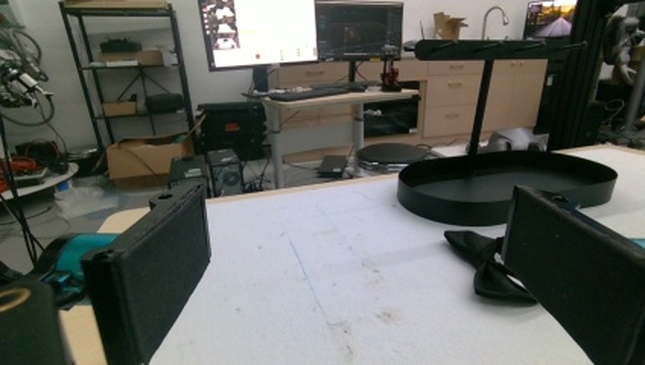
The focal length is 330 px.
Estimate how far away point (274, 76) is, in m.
2.616
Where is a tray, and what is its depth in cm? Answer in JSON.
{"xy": [455, 189], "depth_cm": 46.7}
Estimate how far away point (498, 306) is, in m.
0.248
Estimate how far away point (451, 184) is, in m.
0.484
